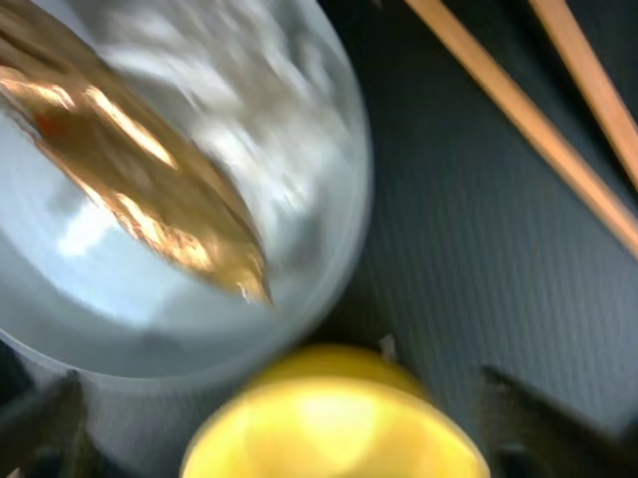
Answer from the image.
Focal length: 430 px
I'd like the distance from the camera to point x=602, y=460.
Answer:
Approximately 6.1 centimeters.
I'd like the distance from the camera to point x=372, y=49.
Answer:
Approximately 16.9 centimeters.
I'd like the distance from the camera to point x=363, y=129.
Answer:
Approximately 17.1 centimeters.
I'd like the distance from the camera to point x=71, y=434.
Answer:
Approximately 8.1 centimeters.
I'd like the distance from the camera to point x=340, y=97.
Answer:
Approximately 16.9 centimeters.
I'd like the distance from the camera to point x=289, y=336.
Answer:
Approximately 20.2 centimeters.
